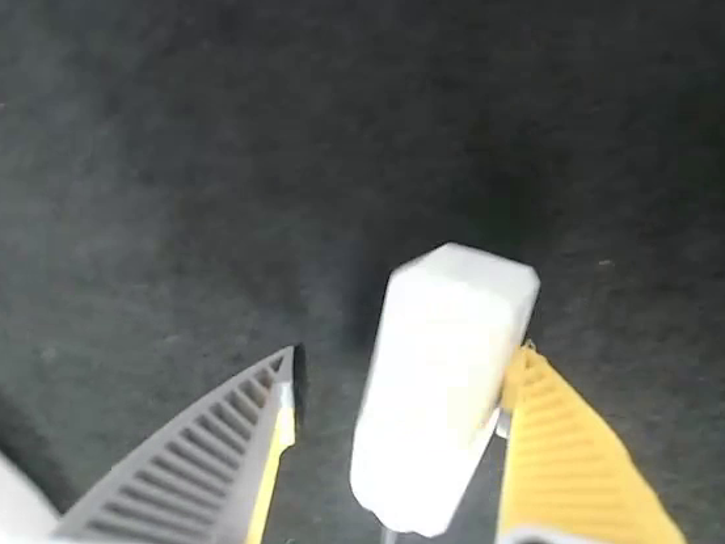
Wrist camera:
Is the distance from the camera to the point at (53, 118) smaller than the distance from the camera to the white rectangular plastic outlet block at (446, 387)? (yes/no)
No
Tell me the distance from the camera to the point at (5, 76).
It's roughly 128 millimetres from the lens.
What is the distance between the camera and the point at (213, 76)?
Approximately 122 millimetres.
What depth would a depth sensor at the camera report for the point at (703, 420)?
Roughly 135 millimetres.
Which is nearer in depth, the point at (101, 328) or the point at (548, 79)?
That's the point at (548, 79).
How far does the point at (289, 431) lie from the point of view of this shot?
That's 115 millimetres.
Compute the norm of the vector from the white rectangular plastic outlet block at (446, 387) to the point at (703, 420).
I get 66 millimetres.
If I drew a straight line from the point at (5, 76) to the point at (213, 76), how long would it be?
They're about 48 millimetres apart.
